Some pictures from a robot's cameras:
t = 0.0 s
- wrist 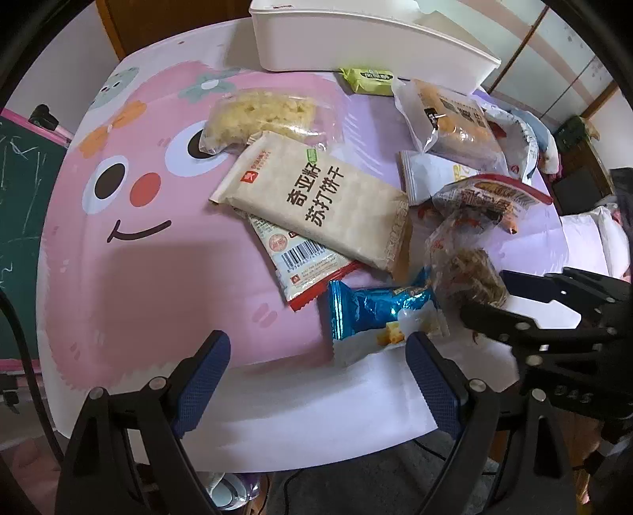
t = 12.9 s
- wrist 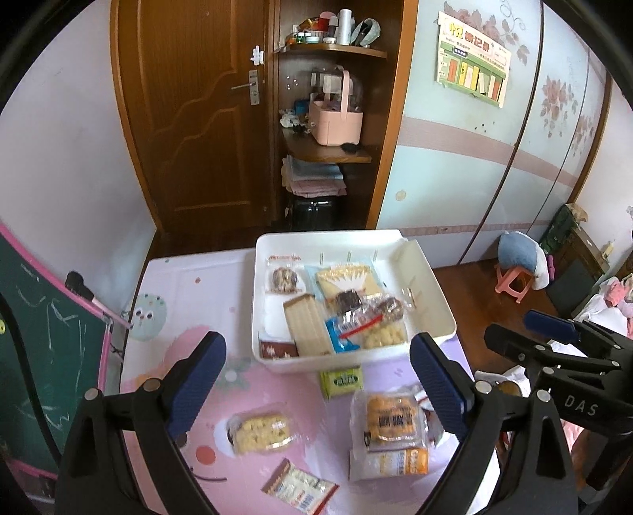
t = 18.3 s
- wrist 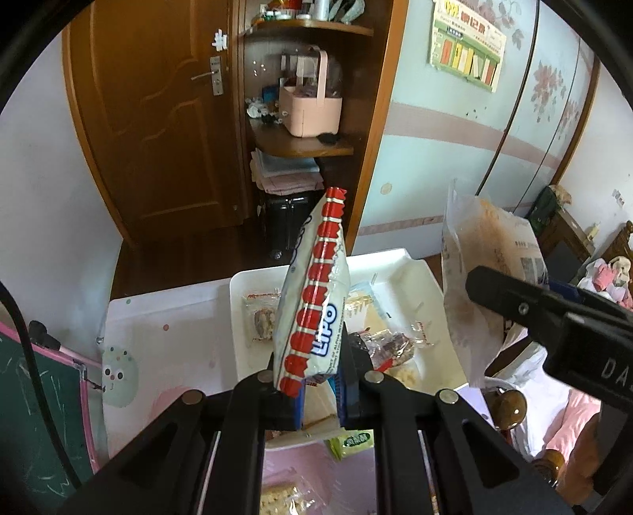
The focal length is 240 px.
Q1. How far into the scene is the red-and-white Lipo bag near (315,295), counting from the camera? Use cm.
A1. Its depth is about 7.3 cm.

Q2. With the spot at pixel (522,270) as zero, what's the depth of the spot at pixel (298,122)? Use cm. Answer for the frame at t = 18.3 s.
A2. Around 61.0 cm deeper.

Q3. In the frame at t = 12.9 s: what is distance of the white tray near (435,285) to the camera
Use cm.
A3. 39.2 cm.

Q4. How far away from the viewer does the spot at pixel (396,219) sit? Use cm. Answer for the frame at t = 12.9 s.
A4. About 102.9 cm from the camera.

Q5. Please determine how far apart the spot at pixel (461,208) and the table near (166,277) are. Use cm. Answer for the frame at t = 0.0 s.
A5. Roughly 20.6 cm in a straight line.

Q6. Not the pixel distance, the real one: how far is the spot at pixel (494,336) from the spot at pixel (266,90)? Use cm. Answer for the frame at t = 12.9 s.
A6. Straight line: 130.0 cm.

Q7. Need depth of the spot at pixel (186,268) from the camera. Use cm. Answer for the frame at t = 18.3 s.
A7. 119.8 cm.

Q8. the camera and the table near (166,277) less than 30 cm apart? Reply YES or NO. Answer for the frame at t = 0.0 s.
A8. YES

